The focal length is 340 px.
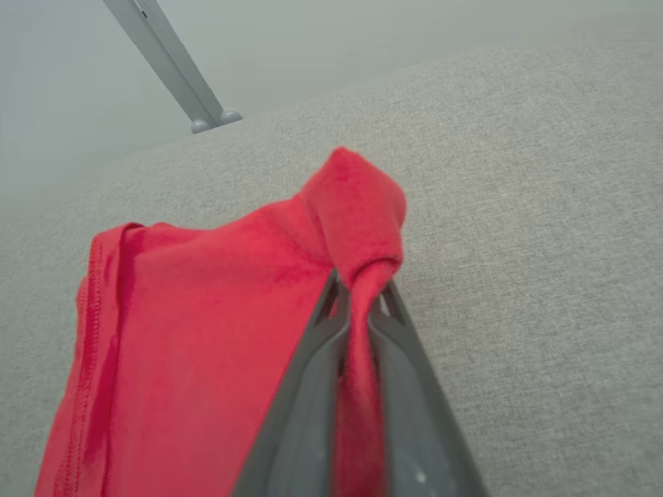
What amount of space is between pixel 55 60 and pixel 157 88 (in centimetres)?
16.7

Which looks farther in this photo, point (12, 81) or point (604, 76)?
point (12, 81)

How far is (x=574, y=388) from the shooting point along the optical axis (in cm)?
14.4

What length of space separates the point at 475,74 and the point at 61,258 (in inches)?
15.97

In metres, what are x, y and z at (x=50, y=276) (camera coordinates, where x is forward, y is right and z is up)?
(0.299, -0.243, -0.024)

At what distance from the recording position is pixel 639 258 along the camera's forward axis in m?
0.163

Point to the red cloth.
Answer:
[356,228]

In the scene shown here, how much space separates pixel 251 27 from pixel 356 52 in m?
0.178

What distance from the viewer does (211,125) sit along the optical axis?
2.301ft

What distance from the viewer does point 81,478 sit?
0.526 ft

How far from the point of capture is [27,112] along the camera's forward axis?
26.25 inches

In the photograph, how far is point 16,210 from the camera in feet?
1.365

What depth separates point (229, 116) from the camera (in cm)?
68.0

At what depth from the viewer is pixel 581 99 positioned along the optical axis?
23.8 centimetres

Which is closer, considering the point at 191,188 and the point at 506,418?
the point at 506,418

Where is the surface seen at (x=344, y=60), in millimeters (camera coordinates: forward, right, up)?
(598, 24, 333)

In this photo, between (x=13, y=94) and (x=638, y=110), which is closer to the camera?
(x=638, y=110)

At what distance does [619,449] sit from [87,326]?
0.259 m
